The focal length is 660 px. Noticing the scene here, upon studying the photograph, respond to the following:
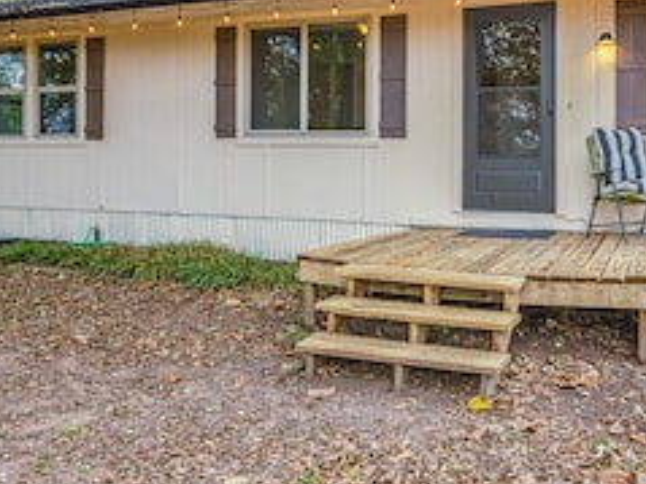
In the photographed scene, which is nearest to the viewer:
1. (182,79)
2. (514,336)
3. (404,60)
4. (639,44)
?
(514,336)

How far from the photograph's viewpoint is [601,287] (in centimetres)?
377

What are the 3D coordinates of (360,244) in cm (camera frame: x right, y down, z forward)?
(33, -1, 507)

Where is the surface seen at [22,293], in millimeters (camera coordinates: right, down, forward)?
(-2535, 381, 6311)

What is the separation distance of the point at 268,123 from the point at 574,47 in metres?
3.13

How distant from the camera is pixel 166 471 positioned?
10.0 ft

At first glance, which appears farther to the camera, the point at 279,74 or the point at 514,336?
the point at 279,74

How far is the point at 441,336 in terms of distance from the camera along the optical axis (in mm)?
4463

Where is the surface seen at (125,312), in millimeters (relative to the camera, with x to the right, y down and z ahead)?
(-1474, 496, 5562)

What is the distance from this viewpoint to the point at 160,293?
6.08 m

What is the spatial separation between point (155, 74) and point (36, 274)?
2351 millimetres

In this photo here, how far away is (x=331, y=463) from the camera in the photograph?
299 centimetres

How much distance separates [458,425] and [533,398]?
0.50m

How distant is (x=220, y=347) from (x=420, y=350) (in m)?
1.51

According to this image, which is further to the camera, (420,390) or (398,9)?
(398,9)

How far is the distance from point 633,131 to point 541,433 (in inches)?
124

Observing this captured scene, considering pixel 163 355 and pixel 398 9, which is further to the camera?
pixel 398 9

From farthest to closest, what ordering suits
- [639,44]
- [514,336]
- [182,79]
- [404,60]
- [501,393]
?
[182,79] > [404,60] > [639,44] > [514,336] > [501,393]

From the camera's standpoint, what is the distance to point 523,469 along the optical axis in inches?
110

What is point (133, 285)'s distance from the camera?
6.43 metres

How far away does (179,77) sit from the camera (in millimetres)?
7222

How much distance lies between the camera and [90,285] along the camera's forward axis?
21.4ft

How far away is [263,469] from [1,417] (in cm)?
154
